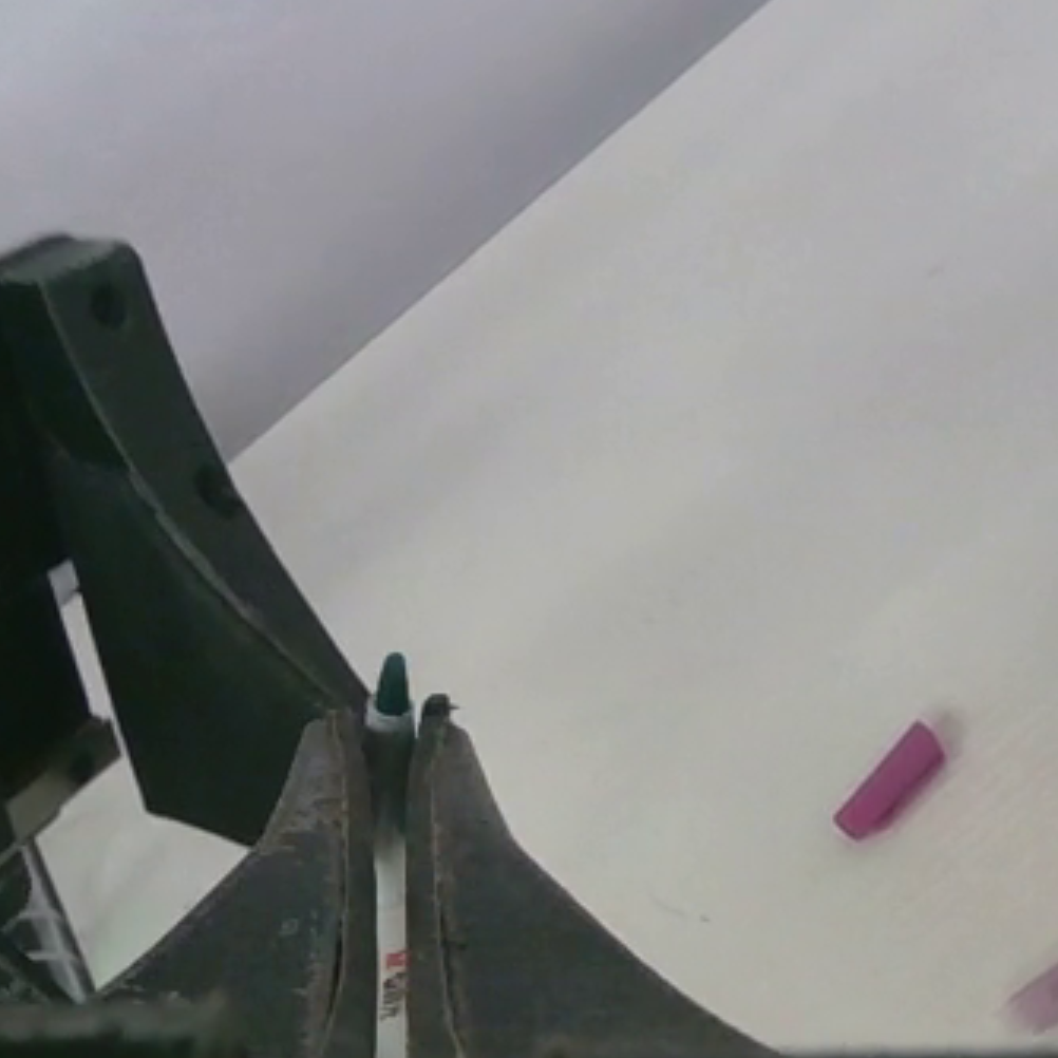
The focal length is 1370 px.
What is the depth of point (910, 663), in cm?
45.1
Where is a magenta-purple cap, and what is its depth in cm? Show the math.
Pixel: (907, 771)
Edge pixels: (848, 836), (935, 735)
Size in the image = sqrt((935 - 848)^2 + (836 - 735)^2) = 133 px
True size: about 4.2 cm
Depth = focal length * true size / size in the image = 1370 * 4.2 / 133 = 43.3 cm
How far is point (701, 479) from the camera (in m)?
0.55
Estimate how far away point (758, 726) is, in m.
0.47
